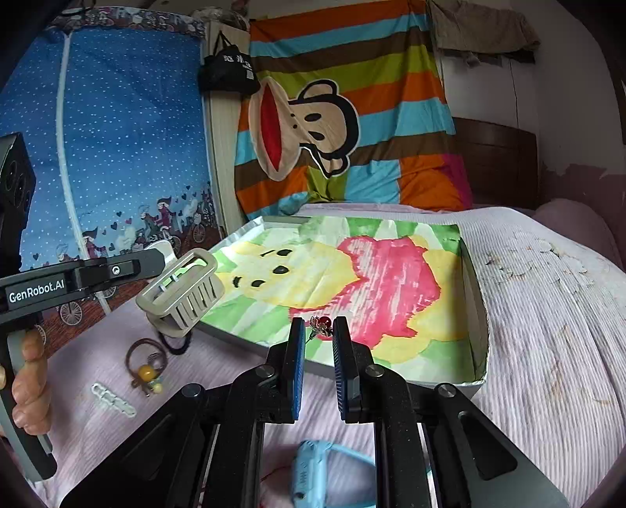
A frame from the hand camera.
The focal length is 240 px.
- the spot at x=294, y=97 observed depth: 1.244 m
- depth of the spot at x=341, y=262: 0.339 m
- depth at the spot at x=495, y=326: 0.190 m
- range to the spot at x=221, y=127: 1.147 m
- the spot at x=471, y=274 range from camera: 0.243 m
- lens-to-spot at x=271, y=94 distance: 1.194 m
